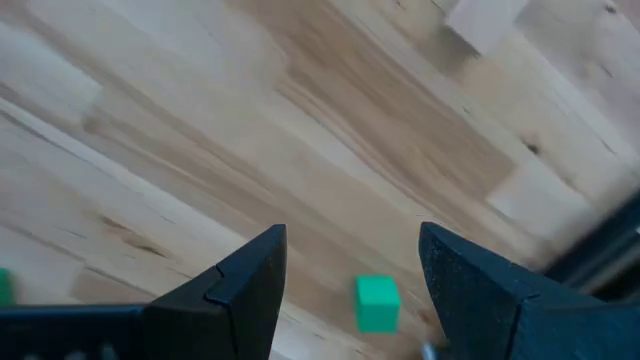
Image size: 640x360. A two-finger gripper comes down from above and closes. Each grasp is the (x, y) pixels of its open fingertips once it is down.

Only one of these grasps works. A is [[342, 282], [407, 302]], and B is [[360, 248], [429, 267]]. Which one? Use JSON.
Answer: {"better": "A", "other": "misses"}

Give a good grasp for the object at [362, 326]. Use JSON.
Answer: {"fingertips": [[341, 296], [404, 296]]}

